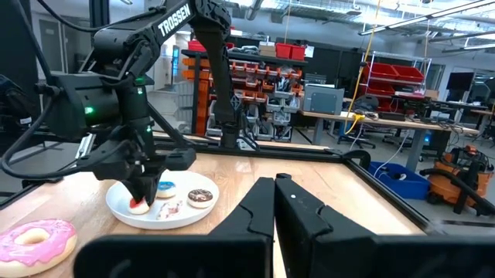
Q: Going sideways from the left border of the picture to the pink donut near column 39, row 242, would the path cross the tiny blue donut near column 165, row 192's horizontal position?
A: no
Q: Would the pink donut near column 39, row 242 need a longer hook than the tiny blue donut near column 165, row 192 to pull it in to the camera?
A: no
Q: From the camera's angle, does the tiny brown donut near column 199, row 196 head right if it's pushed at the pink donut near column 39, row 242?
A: no
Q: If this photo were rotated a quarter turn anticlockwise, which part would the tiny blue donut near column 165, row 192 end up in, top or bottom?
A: bottom
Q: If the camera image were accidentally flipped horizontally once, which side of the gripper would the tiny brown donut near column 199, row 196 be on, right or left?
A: right
